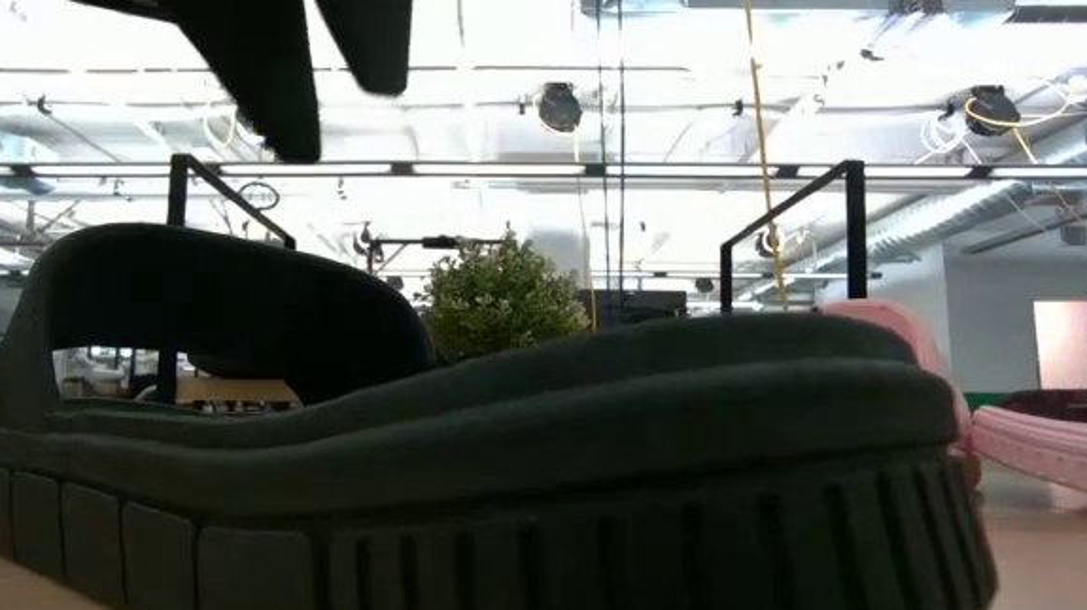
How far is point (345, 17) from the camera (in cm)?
12.6
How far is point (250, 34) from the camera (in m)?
0.16
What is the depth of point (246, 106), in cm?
15.7
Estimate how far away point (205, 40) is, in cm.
15.4
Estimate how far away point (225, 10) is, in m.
0.15
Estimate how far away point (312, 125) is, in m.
0.16
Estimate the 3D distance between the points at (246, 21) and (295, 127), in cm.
2.9
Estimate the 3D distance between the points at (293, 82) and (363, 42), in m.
0.04
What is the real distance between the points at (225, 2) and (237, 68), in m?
0.02
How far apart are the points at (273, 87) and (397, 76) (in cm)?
4.2
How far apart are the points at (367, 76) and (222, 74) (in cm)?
5.1
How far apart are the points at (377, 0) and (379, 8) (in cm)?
0.1
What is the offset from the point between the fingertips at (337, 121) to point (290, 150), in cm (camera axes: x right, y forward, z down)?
-1.4, 0.9, 0.4
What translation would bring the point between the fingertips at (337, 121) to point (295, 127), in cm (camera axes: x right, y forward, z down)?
-1.4, 1.1, -0.3
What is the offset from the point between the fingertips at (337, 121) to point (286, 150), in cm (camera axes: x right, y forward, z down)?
-1.5, 0.9, 0.4
